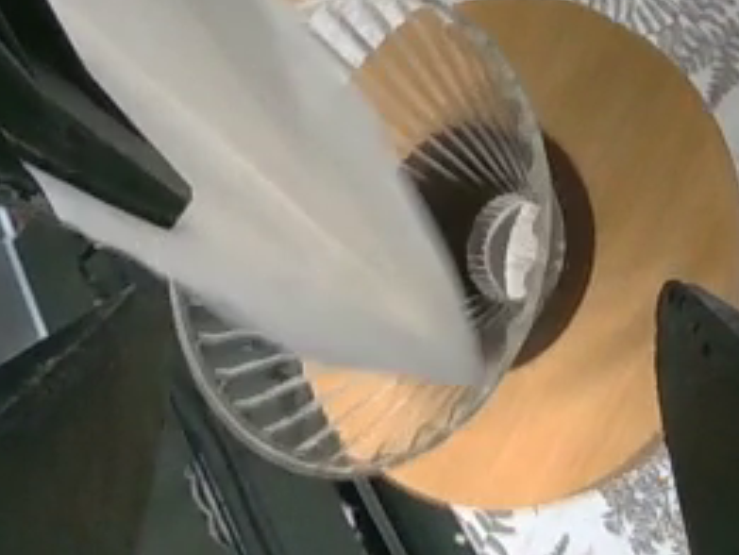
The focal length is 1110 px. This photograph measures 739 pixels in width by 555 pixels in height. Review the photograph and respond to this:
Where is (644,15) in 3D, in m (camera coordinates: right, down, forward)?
(0.100, -0.095, 0.393)

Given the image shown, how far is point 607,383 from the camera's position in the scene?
23.7cm

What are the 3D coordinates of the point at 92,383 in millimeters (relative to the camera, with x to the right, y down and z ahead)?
(-29, 11, 120)

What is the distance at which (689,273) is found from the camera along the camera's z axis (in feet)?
0.741

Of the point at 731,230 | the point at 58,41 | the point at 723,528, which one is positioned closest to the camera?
the point at 723,528

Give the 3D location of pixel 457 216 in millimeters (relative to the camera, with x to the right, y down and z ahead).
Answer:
(22, -15, 271)

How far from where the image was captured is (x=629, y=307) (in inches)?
9.22

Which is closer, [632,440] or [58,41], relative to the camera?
[58,41]

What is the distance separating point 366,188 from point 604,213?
0.220 feet

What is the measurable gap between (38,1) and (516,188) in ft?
0.390

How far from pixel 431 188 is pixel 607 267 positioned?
5.3 centimetres

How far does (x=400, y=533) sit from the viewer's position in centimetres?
45.5

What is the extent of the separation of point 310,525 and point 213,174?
30.9cm

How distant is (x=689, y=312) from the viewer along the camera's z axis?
0.135 metres

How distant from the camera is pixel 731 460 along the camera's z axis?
0.117 meters

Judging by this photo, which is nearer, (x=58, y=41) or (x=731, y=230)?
(x=58, y=41)

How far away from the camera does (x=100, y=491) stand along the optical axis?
0.403 ft

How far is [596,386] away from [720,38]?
7.35 inches

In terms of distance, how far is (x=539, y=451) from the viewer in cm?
24.6

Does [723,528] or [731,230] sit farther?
[731,230]

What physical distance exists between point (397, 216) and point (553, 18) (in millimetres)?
82

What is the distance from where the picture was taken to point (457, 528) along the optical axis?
1.437ft

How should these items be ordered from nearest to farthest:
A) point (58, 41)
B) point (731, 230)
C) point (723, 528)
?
1. point (723, 528)
2. point (58, 41)
3. point (731, 230)
